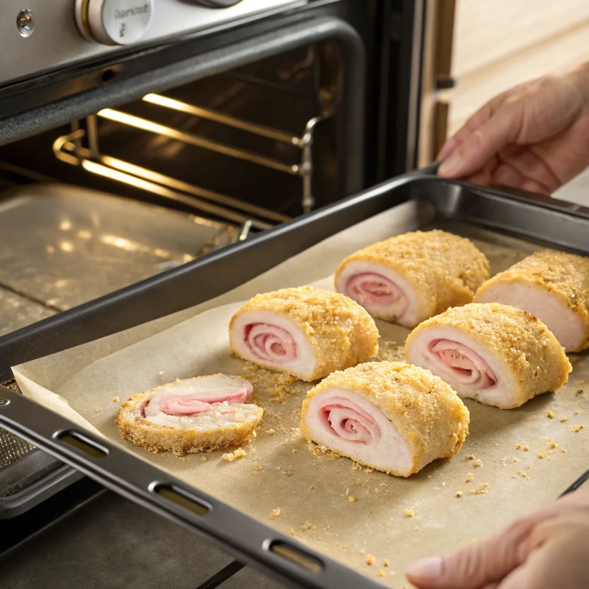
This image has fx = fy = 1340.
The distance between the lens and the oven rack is 1.168 m.
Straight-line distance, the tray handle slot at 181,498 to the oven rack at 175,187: 0.527 m.
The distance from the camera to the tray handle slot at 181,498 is 0.681 m.
